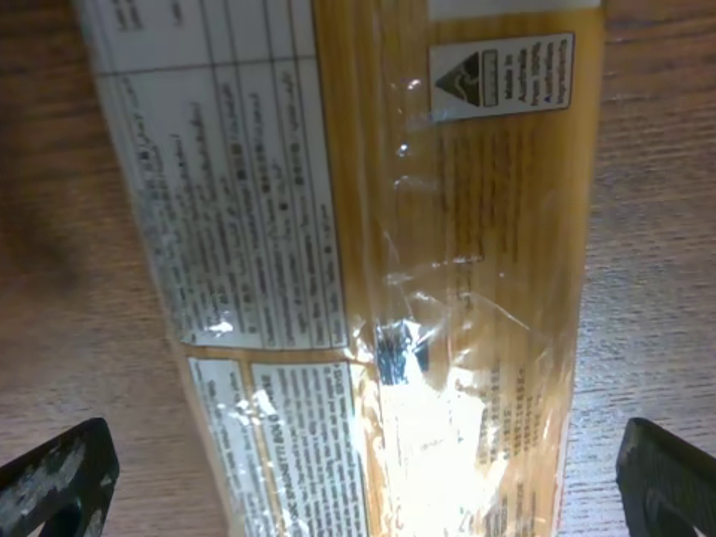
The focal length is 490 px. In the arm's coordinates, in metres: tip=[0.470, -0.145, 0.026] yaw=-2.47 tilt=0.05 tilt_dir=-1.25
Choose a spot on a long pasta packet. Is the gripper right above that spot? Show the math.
Long pasta packet: at (376, 269)
Spot straight below the gripper: (370, 435)
Offset right in the picture: about 0.001 m
Offset up in the picture: about 0.036 m
Picture right, in the arm's axes = (cos(yaw), sin(yaw)) = (cos(-2.47), sin(-2.47)) = (-0.783, -0.622)
Picture up, in the arm's axes = (-sin(yaw), cos(yaw)) = (0.622, -0.783)
Move = offset right * picture right + offset up * picture up = 0.001 * (-0.783, -0.622) + 0.036 * (0.622, -0.783) = (0.022, -0.029) m
Goal = tip + move = (0.470, -0.145) + (0.022, -0.029) = (0.492, -0.174) m
Length of the move = sqrt(0.022^2 + (-0.029)^2) = 0.036 m
Lined up (within 0.02 m)? 0.036 >= 0.02, so no
